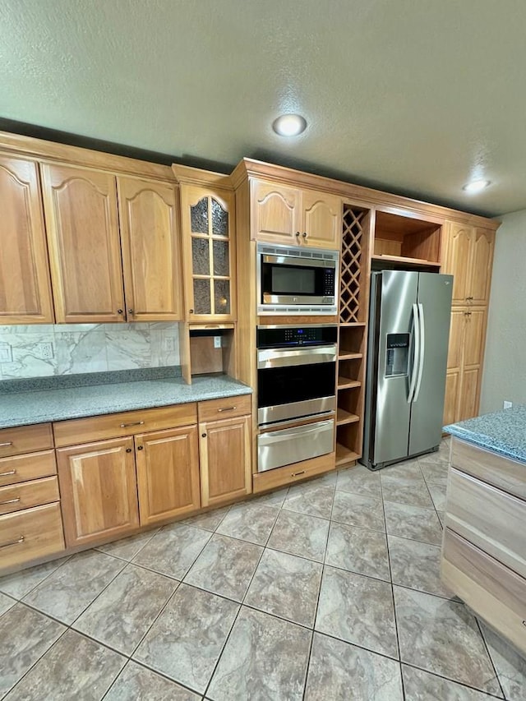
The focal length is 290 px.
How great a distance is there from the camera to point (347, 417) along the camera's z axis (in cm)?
278

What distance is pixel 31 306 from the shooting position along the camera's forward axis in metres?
1.79

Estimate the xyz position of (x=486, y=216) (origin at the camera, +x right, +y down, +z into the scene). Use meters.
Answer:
(2.55, -1.53, 3.34)

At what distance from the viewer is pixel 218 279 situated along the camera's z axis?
222 cm

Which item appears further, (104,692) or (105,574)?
(105,574)

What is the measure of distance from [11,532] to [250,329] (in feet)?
5.87

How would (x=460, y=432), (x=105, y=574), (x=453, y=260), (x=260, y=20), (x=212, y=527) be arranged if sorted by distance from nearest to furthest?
1. (x=260, y=20)
2. (x=460, y=432)
3. (x=105, y=574)
4. (x=212, y=527)
5. (x=453, y=260)

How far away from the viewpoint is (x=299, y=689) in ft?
3.76

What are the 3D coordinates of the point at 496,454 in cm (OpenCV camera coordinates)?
(99, 44, 124)

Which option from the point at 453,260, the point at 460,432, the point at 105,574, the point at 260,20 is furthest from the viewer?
the point at 453,260

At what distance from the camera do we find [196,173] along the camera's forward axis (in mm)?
2023

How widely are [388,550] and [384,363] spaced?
138cm

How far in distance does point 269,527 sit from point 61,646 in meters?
1.20

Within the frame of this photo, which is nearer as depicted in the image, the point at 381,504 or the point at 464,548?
the point at 464,548

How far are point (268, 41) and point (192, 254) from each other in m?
1.21

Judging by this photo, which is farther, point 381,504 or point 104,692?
point 381,504

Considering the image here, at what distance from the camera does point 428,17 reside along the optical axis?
3.51 feet

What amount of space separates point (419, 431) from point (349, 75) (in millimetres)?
2800

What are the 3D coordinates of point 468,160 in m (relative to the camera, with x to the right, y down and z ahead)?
(1.46, -1.36, 2.09)

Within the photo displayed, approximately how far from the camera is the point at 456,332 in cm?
319

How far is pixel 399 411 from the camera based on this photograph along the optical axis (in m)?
2.69

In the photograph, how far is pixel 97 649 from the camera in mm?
1288

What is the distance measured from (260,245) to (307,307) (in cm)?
58
